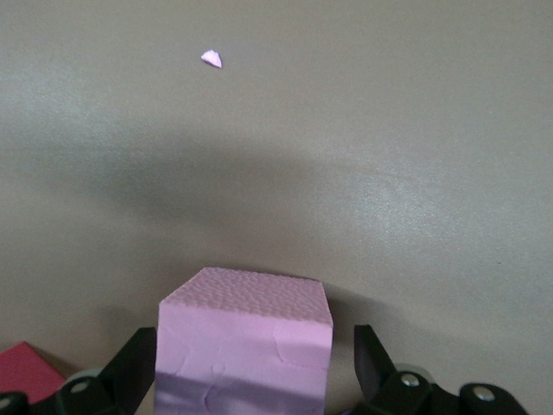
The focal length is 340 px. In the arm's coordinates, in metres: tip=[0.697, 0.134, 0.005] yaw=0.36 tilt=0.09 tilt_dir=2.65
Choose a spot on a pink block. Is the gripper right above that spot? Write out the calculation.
Pink block: pixel (246, 346)
Spot straight below the gripper: (256, 330)
Error right in the image ≈ 0.004 m
Error up in the image ≈ 0.018 m (measured parallel to the ground, though from here the point appears below the landing spot)
Image right, in the arm's axes = (cos(yaw), sin(yaw)) = (cos(0.36), sin(0.36)) = (0.936, 0.352)
Image up, in the arm's axes = (-sin(yaw), cos(yaw)) = (-0.352, 0.936)
Move = error right × image right + error up × image up = 0.004 × (0.936, 0.352) + 0.018 × (-0.352, 0.936) = (-0.003, 0.018) m
Target = tip + move = (0.697, 0.134) + (-0.003, 0.018) = (0.694, 0.152) m
Length of the move = √((-0.003)² + 0.018²) = 0.018 m
Lined up (within 0.02 m)? 0.018 < 0.02, so yes
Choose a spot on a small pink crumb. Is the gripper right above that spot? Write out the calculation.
Small pink crumb: pixel (212, 58)
Spot straight below the gripper: (256, 330)
Error right in the image ≈ -0.022 m
Error up in the image ≈ 0.134 m
Image right, in the arm's axes = (cos(yaw), sin(yaw)) = (cos(0.36), sin(0.36)) = (0.936, 0.352)
Image up, in the arm's axes = (-sin(yaw), cos(yaw)) = (-0.352, 0.936)
Move = error right × image right + error up × image up = -0.022 × (0.936, 0.352) + 0.134 × (-0.352, 0.936) = (-0.068, 0.118) m
Target = tip + move = (0.697, 0.134) + (-0.068, 0.118) = (0.629, 0.252) m
Length of the move = √((-0.068)² + 0.118²) = 0.136 m
Lined up (within 0.02 m)? 0.136 ≥ 0.02, so no
